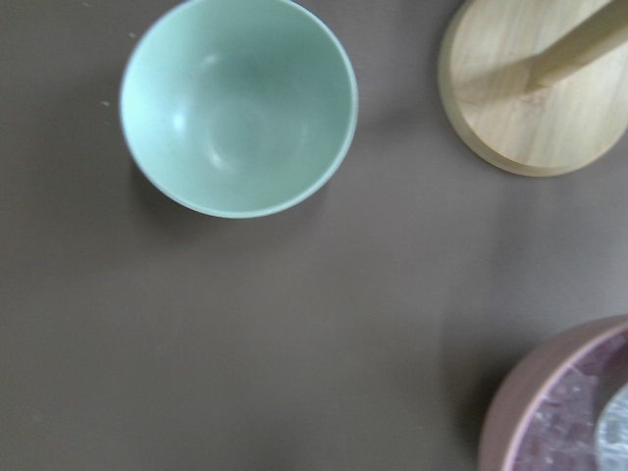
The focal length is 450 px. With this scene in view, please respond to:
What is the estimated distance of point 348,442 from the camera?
314mm

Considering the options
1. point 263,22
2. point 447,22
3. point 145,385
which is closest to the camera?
point 263,22

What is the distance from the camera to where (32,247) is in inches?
11.90

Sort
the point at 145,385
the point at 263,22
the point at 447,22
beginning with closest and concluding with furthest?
1. the point at 263,22
2. the point at 145,385
3. the point at 447,22

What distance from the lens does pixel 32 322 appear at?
11.82 inches

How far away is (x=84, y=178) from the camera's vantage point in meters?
0.306

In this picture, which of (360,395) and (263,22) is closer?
(263,22)

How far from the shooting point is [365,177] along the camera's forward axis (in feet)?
1.050

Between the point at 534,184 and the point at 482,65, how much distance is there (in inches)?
3.67

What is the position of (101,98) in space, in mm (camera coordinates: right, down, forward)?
(-146, -92, 309)

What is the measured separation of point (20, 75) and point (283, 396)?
0.282 meters

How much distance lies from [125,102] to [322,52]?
0.117 metres

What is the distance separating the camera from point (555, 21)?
0.318m

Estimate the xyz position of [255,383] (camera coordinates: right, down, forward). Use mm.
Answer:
(-41, 102, 310)

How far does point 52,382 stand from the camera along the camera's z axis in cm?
29.9

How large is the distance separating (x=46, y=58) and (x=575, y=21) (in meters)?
0.368

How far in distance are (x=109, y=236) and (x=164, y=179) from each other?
2.92 inches

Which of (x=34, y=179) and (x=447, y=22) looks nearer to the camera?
(x=34, y=179)

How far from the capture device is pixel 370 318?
12.50 inches

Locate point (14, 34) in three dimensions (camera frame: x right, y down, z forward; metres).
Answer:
(-0.204, -0.135, 0.306)

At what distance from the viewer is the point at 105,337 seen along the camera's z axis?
303mm

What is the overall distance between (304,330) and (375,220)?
0.299 feet

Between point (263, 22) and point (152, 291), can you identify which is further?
point (152, 291)
